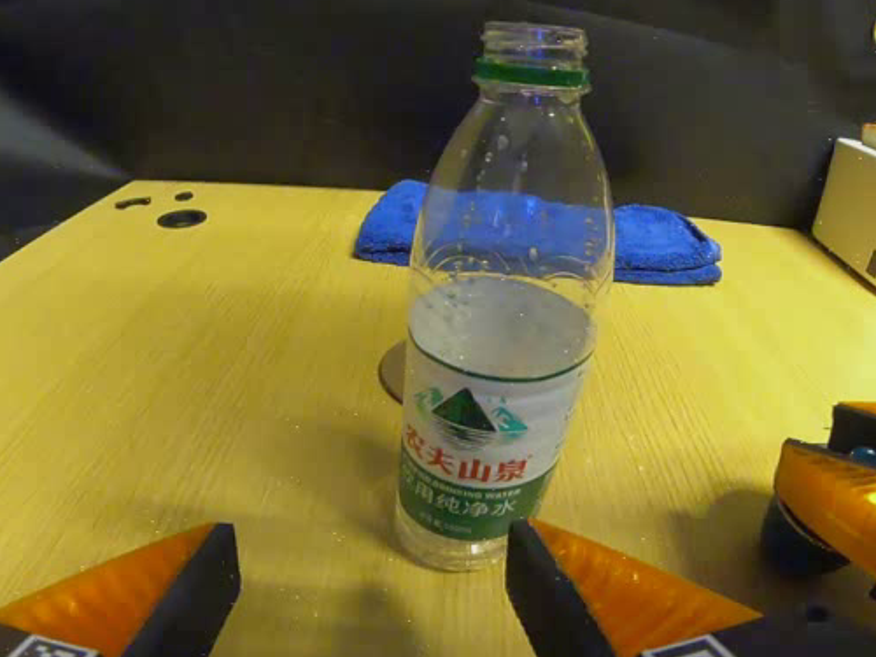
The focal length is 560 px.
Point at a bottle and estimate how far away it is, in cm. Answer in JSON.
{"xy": [510, 272], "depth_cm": 14.6}
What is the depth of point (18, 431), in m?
0.268
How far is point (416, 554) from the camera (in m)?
0.214
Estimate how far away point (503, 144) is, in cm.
13.9
